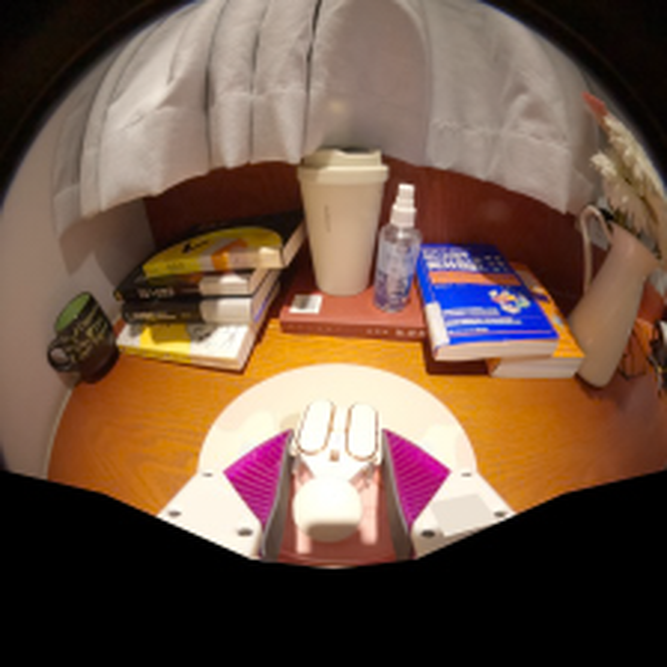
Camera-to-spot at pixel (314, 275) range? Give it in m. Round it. Approximately 0.34 meters.
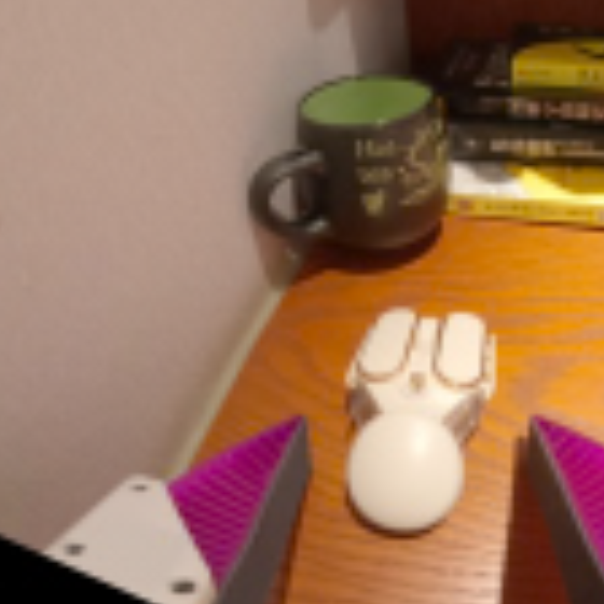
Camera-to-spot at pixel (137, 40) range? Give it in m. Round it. Approximately 0.16 meters.
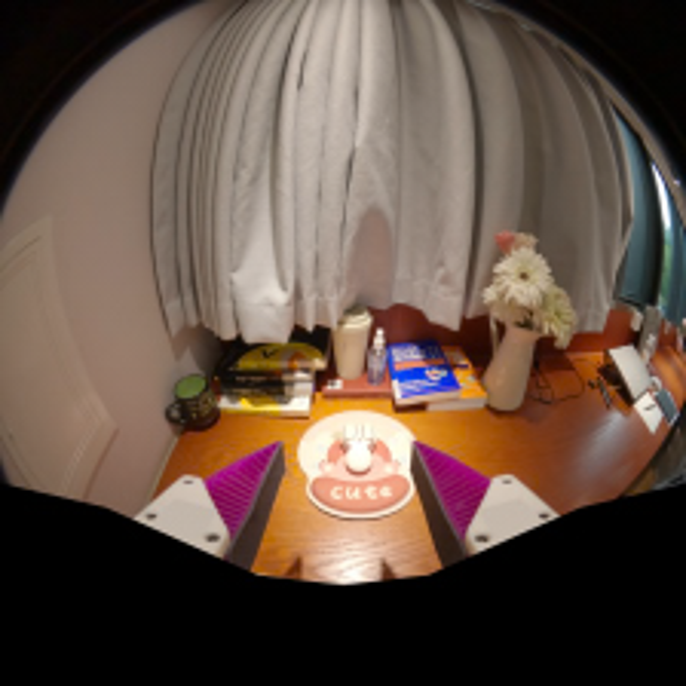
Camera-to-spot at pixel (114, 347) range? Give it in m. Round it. Approximately 0.32 meters.
